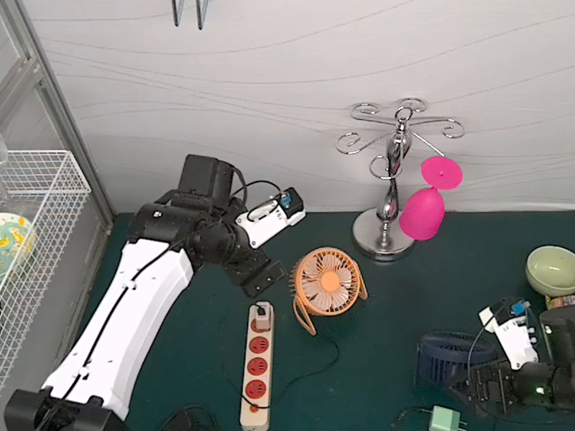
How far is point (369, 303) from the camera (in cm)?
108.4
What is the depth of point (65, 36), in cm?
94.0
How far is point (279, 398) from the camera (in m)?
0.935
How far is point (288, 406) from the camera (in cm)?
93.6
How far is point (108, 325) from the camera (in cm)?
49.2
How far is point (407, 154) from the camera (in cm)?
99.9
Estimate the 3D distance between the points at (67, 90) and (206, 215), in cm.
63.9
